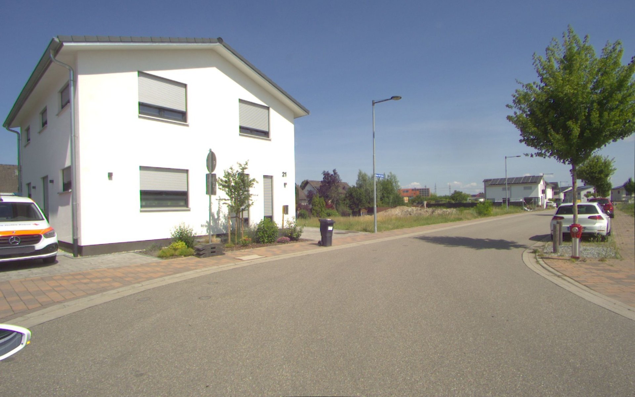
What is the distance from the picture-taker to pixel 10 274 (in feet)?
22.9

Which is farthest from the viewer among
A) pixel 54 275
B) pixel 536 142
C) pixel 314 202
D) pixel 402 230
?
pixel 314 202

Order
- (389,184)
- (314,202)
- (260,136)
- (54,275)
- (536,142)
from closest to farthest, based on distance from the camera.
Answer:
(54,275)
(536,142)
(260,136)
(314,202)
(389,184)

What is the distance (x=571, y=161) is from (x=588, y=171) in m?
27.9

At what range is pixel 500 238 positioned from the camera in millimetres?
14416

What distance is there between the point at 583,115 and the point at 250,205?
10563 millimetres

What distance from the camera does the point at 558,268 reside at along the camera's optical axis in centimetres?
773

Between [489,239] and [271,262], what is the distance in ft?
34.0

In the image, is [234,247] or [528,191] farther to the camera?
[528,191]

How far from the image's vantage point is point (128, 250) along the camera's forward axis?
10.4 metres

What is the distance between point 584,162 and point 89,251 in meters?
15.4

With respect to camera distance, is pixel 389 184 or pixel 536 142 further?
pixel 389 184

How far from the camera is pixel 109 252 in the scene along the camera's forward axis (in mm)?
9986

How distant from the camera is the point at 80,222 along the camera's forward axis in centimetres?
963

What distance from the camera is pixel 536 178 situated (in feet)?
252

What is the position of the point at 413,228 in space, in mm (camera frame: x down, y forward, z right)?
(1368, 19462, 5710)

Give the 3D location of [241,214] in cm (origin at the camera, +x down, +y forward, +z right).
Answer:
(35, 1185, -278)

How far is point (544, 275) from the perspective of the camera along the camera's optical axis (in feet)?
23.8

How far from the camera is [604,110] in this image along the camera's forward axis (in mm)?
9074

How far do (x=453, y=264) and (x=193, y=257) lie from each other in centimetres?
702

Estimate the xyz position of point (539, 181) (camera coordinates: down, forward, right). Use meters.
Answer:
(-5.22, 75.17, 51.39)

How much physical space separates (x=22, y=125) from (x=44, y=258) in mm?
13123

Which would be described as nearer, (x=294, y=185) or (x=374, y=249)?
(x=374, y=249)
